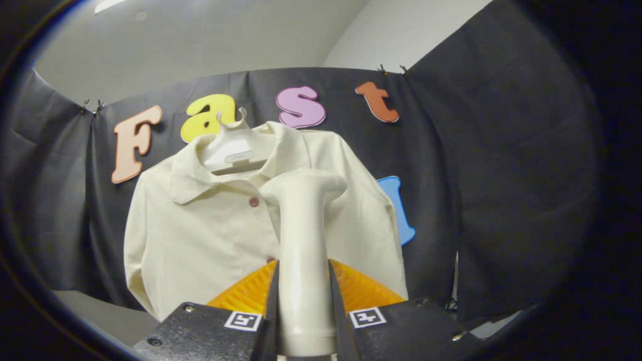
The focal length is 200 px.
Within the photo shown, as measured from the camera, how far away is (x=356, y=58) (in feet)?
5.503

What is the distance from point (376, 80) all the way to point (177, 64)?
1.962 metres

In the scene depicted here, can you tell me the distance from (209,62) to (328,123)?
6.099ft

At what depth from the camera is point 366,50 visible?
150.6cm

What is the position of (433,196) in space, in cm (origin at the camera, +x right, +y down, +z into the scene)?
(47.8, 8.0, 76.4)

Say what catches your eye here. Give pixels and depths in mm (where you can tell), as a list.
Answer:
- white plastic hanger [232, 149]
- garment steamer [303, 242]
- cream button-front shirt [202, 230]: 235 mm

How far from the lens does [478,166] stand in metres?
0.727

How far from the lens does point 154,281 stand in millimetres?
180

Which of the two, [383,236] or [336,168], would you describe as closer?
[383,236]

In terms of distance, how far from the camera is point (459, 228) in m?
0.757

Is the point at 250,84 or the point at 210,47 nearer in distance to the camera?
the point at 250,84

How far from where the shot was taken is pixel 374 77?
3.317ft

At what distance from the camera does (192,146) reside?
27.2 centimetres

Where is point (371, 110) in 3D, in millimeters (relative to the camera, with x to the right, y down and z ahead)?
(246, -377, 890)

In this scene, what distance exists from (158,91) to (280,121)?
648 mm

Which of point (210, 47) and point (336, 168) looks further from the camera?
point (210, 47)

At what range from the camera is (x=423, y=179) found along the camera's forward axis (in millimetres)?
796

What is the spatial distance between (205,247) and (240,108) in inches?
25.94
